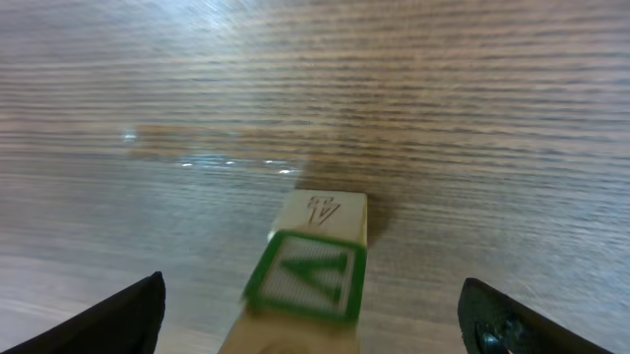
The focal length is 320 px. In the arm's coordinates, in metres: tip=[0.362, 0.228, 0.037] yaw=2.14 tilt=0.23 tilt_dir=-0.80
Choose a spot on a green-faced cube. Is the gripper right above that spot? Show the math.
Green-faced cube: at (305, 283)
Going straight down, the gripper lands at: (336, 213)
Gap right in the picture ≈ 0.000 m
Gap up in the picture ≈ 0.009 m (measured parallel to the ground, though from here the point appears below the landing spot)
Picture right, in the arm's axes = (cos(yaw), sin(yaw)) = (cos(2.14), sin(2.14)) = (-0.539, 0.842)
Picture up, in the arm's axes = (-sin(yaw), cos(yaw)) = (-0.842, -0.539)
Move = gap right · picture right + gap up · picture up = 0.000 · (-0.539, 0.842) + 0.009 · (-0.842, -0.539) = (-0.008, -0.005) m
Target = tip + move = (0.362, 0.228) + (-0.008, -0.005) = (0.354, 0.223) m
Distance to move = √((-0.008)² + (-0.005)²) = 0.009 m
Lined up (within 0.02 m)? 0.009 < 0.02, so yes
